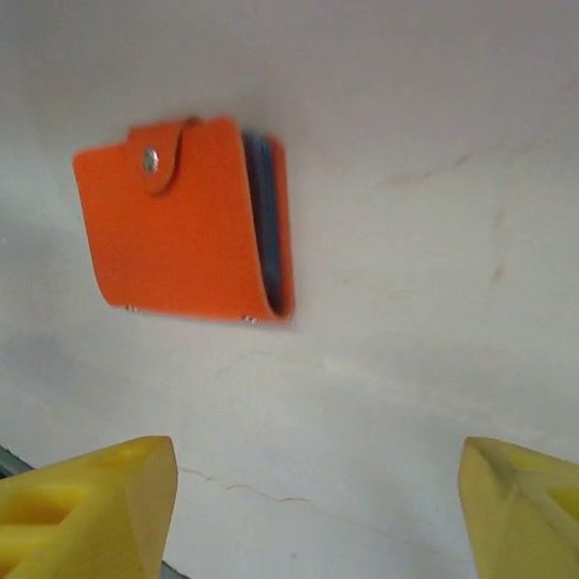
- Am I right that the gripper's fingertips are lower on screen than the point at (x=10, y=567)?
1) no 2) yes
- 1)
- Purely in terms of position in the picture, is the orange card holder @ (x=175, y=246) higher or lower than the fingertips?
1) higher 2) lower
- 1)
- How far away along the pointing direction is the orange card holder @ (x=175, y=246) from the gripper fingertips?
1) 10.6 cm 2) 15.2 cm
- 1)
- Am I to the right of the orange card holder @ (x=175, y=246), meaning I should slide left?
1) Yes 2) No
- 1)
